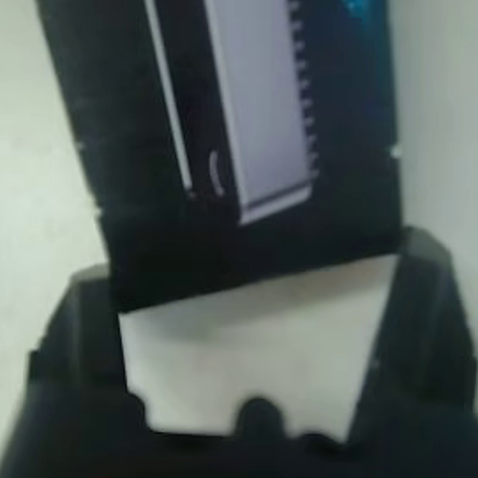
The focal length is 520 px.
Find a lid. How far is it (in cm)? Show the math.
Pixel: (240, 73)
Opposite edges: (63, 95), (387, 22)
Apparent size = sqrt((387 - 63)^2 + (95 - 22)^2) = 332 px
Actual size ≈ 5.9 cm
Depth = focal length * actual size / apparent size = 520 * 5.9 / 332 = 9.2 cm
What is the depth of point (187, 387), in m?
0.127
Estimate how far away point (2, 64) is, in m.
0.127
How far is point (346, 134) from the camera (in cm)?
9.6
